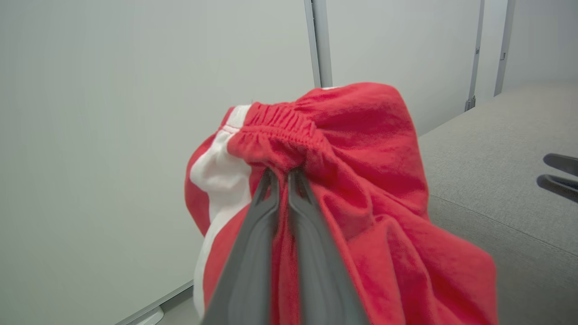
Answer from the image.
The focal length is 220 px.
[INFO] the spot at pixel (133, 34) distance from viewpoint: 44 centimeters
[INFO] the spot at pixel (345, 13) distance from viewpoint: 70 centimeters
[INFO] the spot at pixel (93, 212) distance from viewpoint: 48 centimeters
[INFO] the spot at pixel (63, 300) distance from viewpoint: 49 centimeters
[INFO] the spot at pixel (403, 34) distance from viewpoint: 87 centimeters
